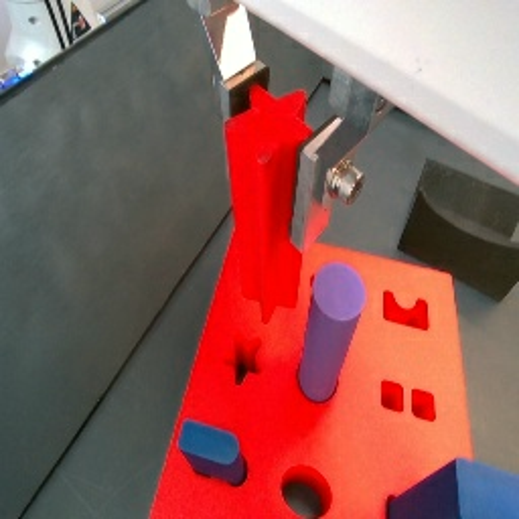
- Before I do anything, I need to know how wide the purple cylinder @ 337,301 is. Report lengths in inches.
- Probably around 1.1 in.
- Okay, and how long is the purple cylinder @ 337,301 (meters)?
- It's about 0.098 m long.
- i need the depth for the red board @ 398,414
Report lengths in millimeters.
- It's about 257 mm away.
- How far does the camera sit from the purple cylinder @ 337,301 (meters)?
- Approximately 0.192 m.
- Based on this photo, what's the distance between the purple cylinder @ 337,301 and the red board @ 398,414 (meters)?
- Straight line: 0.120 m.
